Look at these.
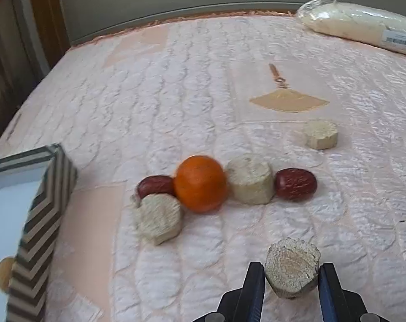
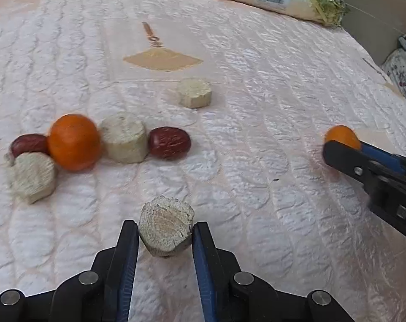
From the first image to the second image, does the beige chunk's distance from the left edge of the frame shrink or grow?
shrink
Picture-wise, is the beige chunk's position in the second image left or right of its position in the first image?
left
